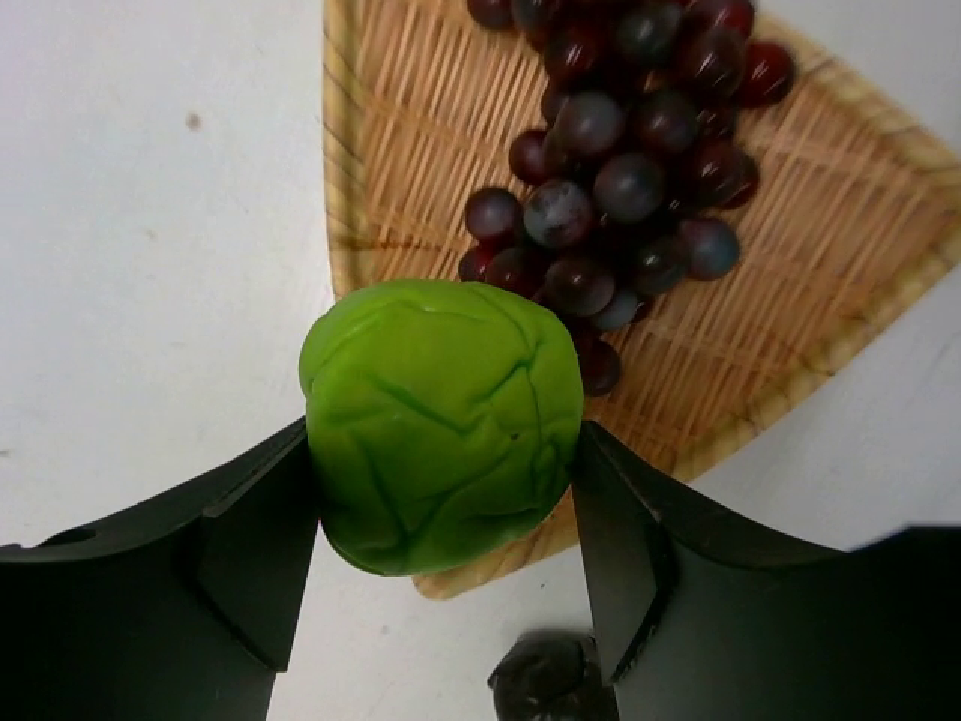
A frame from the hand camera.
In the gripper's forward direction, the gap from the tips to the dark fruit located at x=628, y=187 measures 0.062 metres.
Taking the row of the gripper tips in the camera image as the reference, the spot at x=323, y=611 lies below it.
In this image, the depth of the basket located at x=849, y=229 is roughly 0.201 metres.
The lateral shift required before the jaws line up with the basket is 0.136 metres right.
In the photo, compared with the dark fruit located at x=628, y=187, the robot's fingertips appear lower.
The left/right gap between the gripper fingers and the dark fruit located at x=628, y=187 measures 0.049 metres right.
